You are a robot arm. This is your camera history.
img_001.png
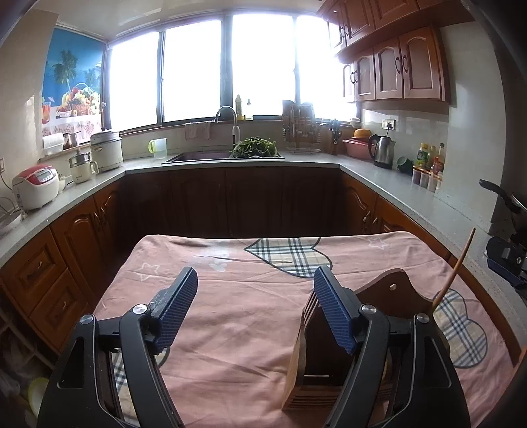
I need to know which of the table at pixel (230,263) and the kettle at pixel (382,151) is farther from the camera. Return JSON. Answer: {"result": "kettle"}
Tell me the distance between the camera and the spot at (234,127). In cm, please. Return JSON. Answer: {"result_cm": 147.6}
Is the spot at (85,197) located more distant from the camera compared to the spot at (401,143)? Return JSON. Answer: {"result": false}
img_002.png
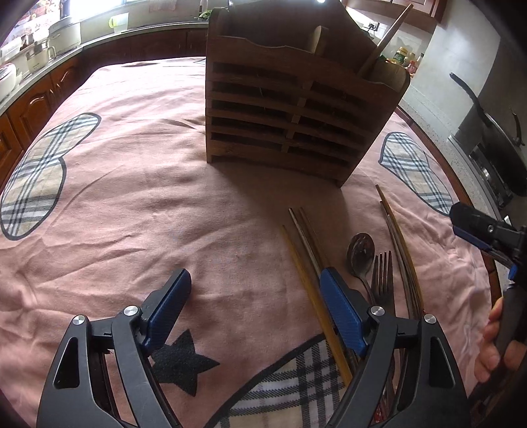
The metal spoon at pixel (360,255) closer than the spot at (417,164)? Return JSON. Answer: {"result": true}
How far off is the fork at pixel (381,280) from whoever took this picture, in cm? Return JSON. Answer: {"result_cm": 14.2}
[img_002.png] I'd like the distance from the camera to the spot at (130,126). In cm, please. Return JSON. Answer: {"result_cm": 19.4}
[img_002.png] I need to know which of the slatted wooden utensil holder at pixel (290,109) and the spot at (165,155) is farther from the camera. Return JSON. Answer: {"result": "spot at (165,155)"}
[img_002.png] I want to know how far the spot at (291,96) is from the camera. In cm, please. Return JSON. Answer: {"result_cm": 12.7}
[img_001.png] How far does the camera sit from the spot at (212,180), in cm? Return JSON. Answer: {"result_cm": 122.6}
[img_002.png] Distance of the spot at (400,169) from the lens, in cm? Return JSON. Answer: {"result_cm": 25.0}
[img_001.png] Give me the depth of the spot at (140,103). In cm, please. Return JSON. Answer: {"result_cm": 163.1}
